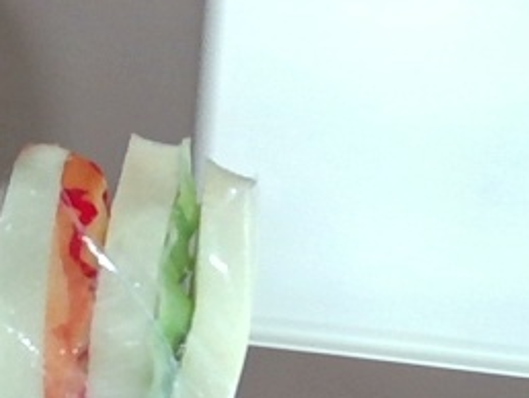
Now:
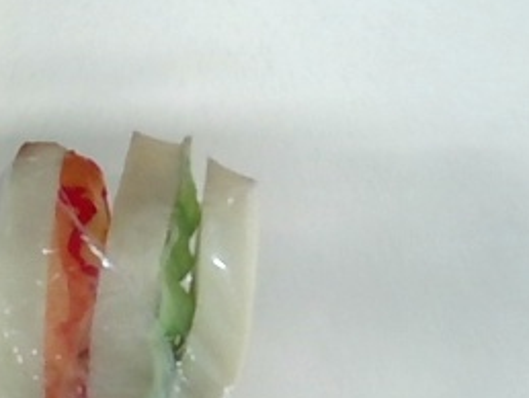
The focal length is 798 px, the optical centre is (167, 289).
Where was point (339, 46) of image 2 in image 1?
[429, 63]
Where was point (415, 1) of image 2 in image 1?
[468, 43]
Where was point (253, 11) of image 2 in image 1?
[388, 42]
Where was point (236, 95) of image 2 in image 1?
[374, 84]
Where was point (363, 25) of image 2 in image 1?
[442, 53]
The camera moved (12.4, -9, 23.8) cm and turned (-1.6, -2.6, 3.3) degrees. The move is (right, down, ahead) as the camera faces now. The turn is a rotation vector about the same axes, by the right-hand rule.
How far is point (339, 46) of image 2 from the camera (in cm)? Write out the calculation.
In image 1: (429, 63)
Lens distortion: small
With the camera's turn undone = (429, 63) rotated by (1.6, 2.6, -3.3) degrees = (458, 19)
Shift in x = 458 - 339 = 119 px
Pixels from centre = 458 - 167 = 291 px
Depth = (focal length * move right - pixels from centre * move ahead) / shift = (798 * 12.4 - 291 * 23.8) / 119 = (9895.2 - 6925.8) / 119 = 2969.4 / 119 = 25.0 cm
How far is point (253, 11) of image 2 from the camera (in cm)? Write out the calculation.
In image 1: (388, 42)
Lens distortion: small
With the camera's turn undone = (388, 42) rotated by (1.6, 2.6, -3.3) degrees = (414, 0)
Shift in x = 414 - 253 = 161 px
Pixels from centre = 414 - 167 = 247 px
Depth = (focal length * move right - pixels from centre * move ahead) / shift = (798 * 12.4 - 247 * 23.8) / 161 = (9895.2 - 5878.6) / 161 = 4016.6 / 161 = 24.9 cm
